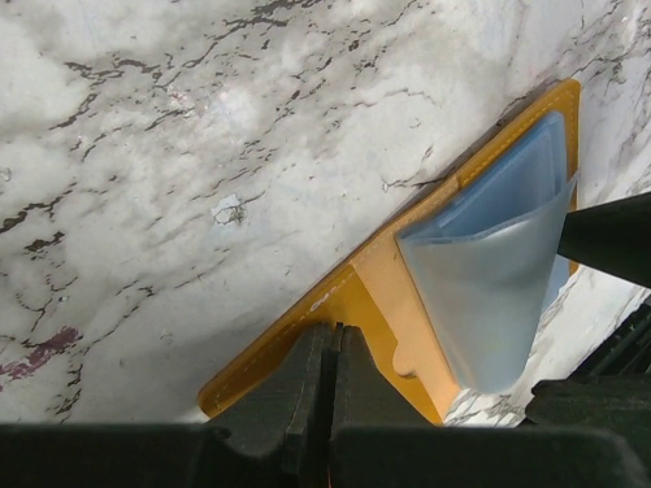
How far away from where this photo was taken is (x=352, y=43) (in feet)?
0.409

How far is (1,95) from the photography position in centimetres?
8.9

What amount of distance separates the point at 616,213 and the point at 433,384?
93 millimetres

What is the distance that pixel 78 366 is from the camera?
0.115 meters

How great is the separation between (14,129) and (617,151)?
9.10 inches

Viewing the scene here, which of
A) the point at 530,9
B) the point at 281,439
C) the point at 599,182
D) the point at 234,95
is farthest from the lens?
the point at 599,182

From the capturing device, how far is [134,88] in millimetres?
101

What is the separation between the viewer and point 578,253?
18.3 centimetres

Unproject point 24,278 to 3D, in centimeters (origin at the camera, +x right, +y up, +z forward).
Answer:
(-5.9, -0.7, 10.2)

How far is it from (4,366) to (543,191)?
0.542 feet

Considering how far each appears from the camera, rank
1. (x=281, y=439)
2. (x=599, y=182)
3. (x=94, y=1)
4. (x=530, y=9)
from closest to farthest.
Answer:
(x=281, y=439)
(x=94, y=1)
(x=530, y=9)
(x=599, y=182)

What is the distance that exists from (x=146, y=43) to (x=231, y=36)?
0.057 feet

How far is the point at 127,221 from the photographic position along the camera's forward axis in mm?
110

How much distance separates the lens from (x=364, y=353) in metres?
0.117

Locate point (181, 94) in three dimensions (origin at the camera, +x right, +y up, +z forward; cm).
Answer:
(-2.9, 3.0, 10.6)

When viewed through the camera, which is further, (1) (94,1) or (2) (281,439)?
(1) (94,1)

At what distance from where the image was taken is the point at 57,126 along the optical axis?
0.096m

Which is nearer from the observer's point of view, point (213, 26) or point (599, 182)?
point (213, 26)

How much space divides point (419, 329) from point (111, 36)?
0.425 ft

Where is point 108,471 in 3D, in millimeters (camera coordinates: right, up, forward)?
(-14, -15, 32)

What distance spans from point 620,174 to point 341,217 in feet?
0.553

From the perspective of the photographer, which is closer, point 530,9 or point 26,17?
point 26,17

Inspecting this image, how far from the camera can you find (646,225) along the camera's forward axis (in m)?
0.168
